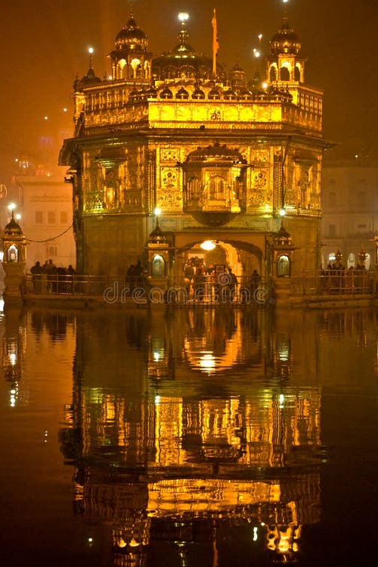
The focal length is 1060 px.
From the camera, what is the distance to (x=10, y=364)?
1810 centimetres

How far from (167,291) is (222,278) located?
387cm

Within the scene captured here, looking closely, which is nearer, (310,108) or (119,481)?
(119,481)

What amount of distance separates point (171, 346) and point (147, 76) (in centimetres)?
2635

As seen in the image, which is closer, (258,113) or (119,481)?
(119,481)

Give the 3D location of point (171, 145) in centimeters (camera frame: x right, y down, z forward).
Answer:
(-71, -550, 4218)

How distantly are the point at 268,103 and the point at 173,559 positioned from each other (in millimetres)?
37418

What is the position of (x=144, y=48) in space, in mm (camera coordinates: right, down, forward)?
(-1978, -10340, 46447)

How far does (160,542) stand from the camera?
7001mm

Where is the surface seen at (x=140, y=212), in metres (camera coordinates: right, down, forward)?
(-1.97, -2.87, 42.61)

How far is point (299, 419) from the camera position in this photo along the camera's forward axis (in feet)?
39.7

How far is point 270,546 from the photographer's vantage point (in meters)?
6.88

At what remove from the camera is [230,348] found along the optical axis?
2120 cm

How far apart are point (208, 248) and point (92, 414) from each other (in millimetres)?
34804

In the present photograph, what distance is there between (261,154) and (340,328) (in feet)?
54.6

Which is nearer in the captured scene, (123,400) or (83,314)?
(123,400)

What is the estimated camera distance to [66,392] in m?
14.5

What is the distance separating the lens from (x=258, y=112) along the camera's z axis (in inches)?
1682

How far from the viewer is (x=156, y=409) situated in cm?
1290

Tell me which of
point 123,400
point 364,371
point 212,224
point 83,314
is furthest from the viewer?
point 212,224

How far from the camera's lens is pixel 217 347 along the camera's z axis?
21542mm

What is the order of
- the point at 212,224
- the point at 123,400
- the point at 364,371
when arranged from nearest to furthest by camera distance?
1. the point at 123,400
2. the point at 364,371
3. the point at 212,224

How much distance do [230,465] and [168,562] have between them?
2.91 metres
